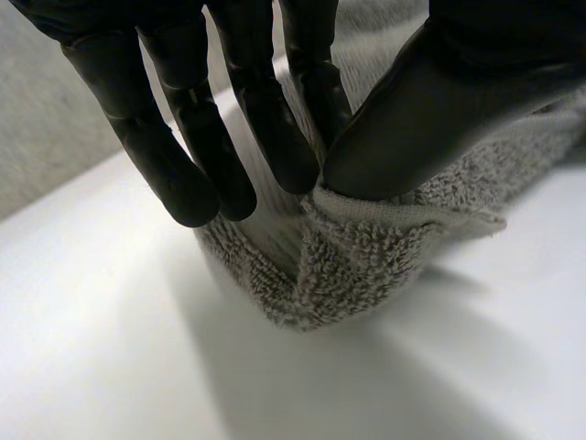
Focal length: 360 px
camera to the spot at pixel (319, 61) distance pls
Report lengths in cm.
14.0 cm.
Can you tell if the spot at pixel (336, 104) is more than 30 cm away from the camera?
No.
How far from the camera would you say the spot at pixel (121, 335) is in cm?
18.5 cm.
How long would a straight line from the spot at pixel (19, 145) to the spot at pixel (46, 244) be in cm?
24.6 cm.
